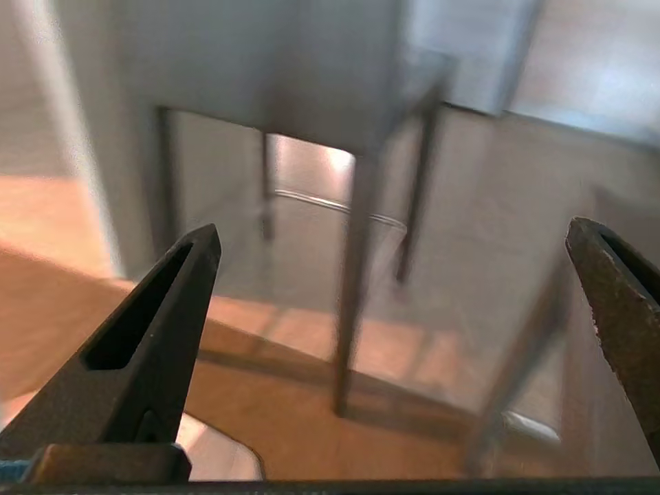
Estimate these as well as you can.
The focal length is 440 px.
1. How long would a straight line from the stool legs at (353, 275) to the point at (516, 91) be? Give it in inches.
approx 75.6 in
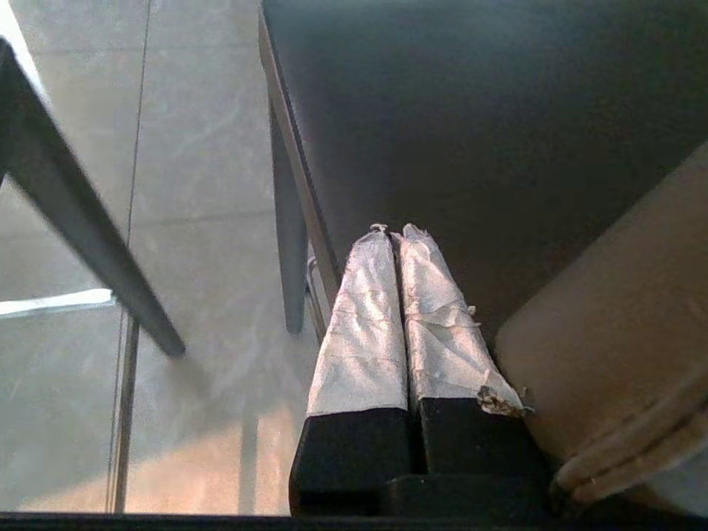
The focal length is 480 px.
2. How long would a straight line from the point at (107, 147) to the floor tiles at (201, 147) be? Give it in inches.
approx 8.6 in
